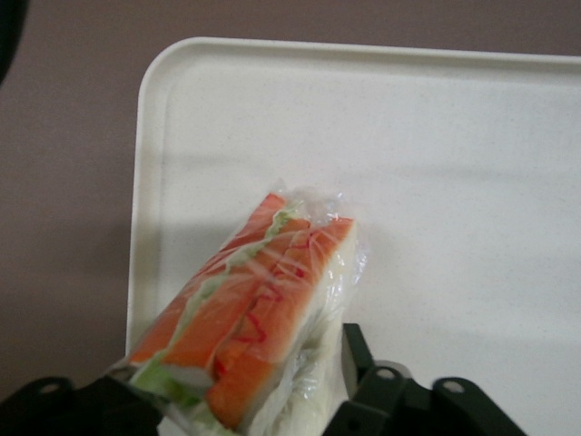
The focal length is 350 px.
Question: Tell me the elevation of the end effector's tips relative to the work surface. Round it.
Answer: The fingertips are 4cm off the work surface.

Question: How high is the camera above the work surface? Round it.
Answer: The lens's height over the work surface is 20cm.

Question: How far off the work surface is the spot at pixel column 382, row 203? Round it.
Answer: Measured up from the work surface, the spot at pixel column 382, row 203 is at 0cm.

